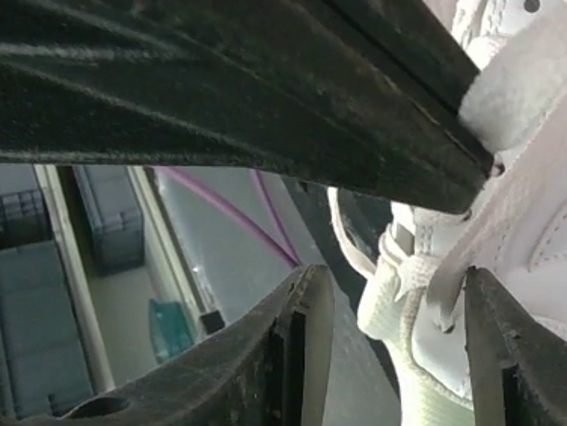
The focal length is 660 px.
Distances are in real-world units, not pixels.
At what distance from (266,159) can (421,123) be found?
2.2 centimetres

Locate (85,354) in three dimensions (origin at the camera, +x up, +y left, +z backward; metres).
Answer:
(-0.441, 0.603, -2.231)

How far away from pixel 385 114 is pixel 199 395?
40 mm

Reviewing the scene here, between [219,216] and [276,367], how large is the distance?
0.694 meters

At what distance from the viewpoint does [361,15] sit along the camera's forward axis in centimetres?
6.1

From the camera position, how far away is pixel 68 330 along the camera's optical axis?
227.9 cm

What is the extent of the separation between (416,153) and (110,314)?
261.1cm

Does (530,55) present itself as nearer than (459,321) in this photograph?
Yes

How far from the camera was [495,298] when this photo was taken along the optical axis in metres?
0.113

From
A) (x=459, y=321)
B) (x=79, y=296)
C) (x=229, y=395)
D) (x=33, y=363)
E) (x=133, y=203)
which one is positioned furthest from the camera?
(x=133, y=203)

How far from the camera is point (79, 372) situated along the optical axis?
2196 millimetres

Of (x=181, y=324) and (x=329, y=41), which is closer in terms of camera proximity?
(x=329, y=41)

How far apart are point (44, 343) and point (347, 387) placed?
1.900 m

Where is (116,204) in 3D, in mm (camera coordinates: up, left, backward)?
(34, 605, -2633)

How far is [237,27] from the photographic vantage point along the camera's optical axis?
0.178 feet

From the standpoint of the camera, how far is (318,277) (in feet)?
0.449

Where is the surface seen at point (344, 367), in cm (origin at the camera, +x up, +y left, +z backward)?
(-12.3, -5.0, -52.7)

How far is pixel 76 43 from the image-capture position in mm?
63

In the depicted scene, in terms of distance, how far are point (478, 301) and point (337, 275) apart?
14.71 inches

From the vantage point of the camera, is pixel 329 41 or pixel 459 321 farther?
pixel 459 321

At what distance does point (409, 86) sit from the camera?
0.065 meters

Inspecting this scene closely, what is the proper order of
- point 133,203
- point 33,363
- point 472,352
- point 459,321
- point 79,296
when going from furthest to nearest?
point 133,203, point 79,296, point 33,363, point 459,321, point 472,352

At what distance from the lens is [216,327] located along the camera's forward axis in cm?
88.5
